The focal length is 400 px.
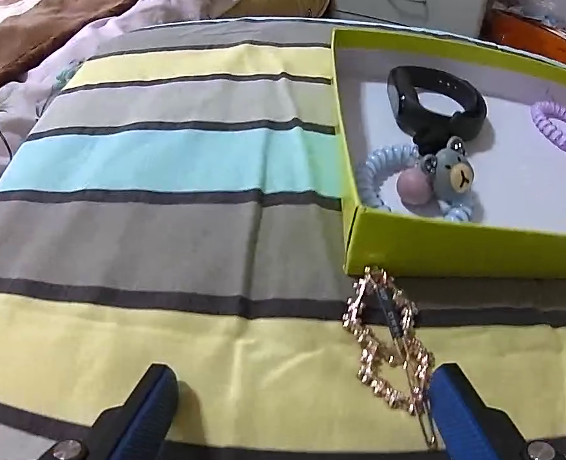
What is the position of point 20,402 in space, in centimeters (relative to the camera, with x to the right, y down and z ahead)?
(-9.4, 5.8, 10.8)

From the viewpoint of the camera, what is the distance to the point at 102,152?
0.19m

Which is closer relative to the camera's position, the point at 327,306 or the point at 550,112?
the point at 327,306

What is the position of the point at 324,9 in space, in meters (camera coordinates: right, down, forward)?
(0.100, -0.567, 0.900)

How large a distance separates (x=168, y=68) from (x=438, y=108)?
6.93 inches

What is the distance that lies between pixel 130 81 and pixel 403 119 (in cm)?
17.4

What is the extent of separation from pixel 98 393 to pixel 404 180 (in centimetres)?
13.9

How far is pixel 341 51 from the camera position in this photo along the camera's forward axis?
8.58 inches

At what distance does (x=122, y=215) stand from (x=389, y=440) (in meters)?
0.14

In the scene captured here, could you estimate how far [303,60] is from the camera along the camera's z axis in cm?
24.7

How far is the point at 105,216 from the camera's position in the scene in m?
0.16

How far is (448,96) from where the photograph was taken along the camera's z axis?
8.70 inches

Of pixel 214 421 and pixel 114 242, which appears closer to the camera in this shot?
pixel 214 421

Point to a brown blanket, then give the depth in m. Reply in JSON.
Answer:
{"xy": [17, 26], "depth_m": 0.461}

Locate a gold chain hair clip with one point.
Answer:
[391,355]

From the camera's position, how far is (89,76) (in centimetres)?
24.9

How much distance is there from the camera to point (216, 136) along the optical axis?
19.4 centimetres

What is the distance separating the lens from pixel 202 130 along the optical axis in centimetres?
19.8

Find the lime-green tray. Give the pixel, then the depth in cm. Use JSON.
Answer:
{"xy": [533, 262], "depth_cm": 12.9}

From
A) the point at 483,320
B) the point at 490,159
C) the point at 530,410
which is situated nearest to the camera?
the point at 530,410
